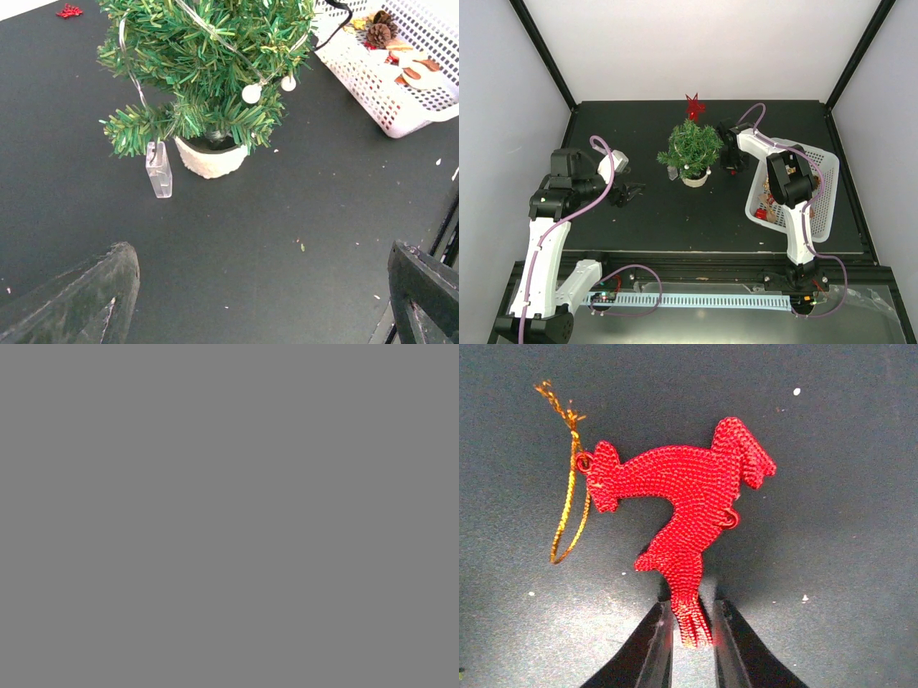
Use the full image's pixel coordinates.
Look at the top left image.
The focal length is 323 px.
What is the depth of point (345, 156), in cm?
46.6
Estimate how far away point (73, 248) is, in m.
0.344
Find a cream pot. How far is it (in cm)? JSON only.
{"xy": [212, 160], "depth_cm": 37.1}
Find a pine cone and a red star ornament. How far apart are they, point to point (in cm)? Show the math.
Pine cone: pixel (379, 34), depth ≈ 60.4 cm
Red star ornament: pixel (70, 9), depth ≈ 55.5 cm
Difference in the image plane ≈ 55.6 cm
Depth difference = 60.4 - 55.5 = 4.9 cm
Total distance = √(difference in the image plane² + depth difference²) = √(55.6² + 4.9²) = 55.8 cm
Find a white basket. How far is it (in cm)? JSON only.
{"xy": [369, 89], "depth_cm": 48.1}
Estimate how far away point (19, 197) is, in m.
0.366
